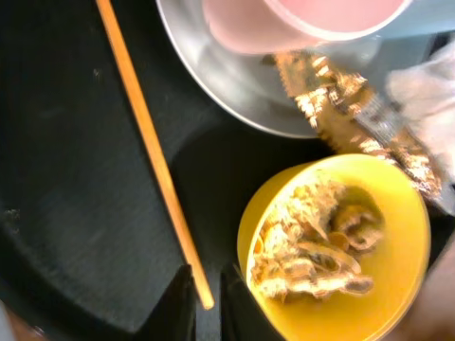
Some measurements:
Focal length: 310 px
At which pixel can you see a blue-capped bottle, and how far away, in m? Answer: I can't tell, because I don't see any blue-capped bottle.
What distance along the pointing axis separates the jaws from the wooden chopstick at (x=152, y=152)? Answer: Around 0.098 m.
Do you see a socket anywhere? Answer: No.
